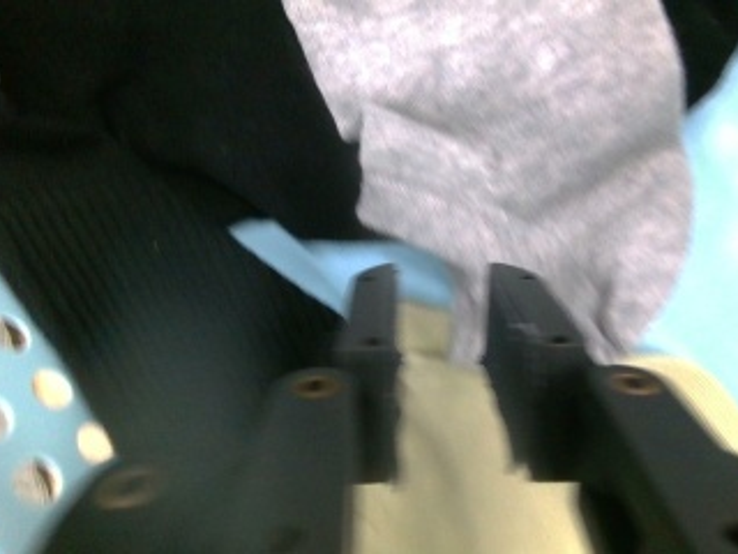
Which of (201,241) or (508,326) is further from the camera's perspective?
(201,241)

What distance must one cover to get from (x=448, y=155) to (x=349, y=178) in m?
0.03

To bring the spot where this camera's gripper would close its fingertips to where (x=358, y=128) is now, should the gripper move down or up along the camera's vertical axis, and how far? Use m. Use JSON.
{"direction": "up", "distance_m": 0.048}

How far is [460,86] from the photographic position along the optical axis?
0.389 feet

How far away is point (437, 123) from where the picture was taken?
123 millimetres

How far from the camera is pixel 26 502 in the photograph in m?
0.09

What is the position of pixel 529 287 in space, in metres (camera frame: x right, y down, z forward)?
(0.029, 0.002, 0.090)

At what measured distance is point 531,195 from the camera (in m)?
0.12

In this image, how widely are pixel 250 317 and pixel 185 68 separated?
72 mm

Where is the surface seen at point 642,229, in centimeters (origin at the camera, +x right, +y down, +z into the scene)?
(6.7, -1.2, 11.9)

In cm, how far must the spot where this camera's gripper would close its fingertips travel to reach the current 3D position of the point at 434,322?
3.5

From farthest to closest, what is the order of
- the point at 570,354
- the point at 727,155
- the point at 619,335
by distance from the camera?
the point at 727,155 → the point at 619,335 → the point at 570,354

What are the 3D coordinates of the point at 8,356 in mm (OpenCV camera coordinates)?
(-74, 16, 107)

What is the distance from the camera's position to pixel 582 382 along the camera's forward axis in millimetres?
71

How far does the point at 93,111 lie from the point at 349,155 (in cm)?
7.3

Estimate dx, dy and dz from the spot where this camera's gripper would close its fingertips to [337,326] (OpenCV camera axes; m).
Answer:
(-0.024, 0.006, 0.036)

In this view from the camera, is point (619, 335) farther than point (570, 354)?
Yes

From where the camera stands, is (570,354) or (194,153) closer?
(570,354)

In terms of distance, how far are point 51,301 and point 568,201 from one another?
0.13m

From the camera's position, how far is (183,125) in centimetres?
14.5

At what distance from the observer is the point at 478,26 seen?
116 mm

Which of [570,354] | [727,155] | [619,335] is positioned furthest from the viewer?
[727,155]

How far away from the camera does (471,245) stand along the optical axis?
12.5 cm

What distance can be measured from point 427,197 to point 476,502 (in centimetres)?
8.9

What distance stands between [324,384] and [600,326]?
0.08 metres

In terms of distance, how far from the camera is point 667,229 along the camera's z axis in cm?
11.8

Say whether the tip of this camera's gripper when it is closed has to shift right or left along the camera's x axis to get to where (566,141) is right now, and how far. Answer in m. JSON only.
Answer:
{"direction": "right", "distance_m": 0.030}
